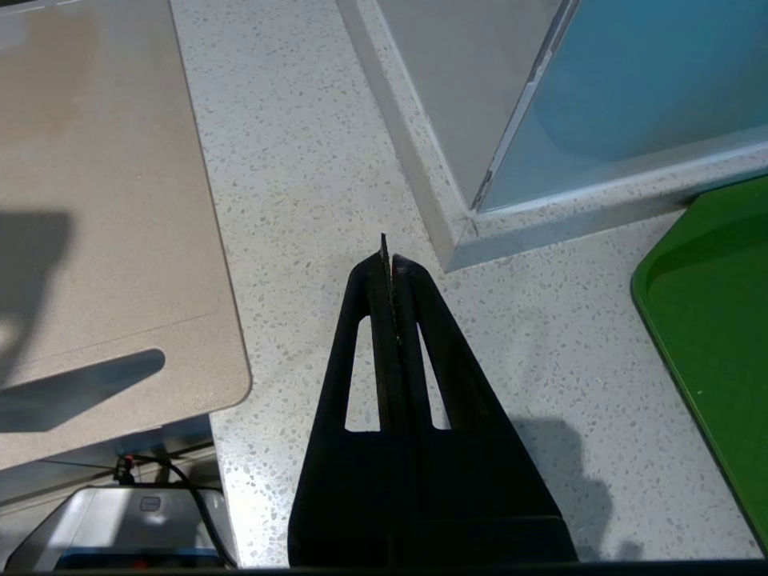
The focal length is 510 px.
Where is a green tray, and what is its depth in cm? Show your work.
Location: (742, 278)
Endpoints: (742, 182), (742, 506)
Size in pixels = 506 - 182 = 324 px
True size ≈ 20.7 cm
Distance = focal length · true size / size in pixels = 510 · 20.7 / 324 = 32.6 cm
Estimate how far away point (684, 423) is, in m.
0.298
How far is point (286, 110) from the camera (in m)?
0.364
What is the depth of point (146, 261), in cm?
32.5
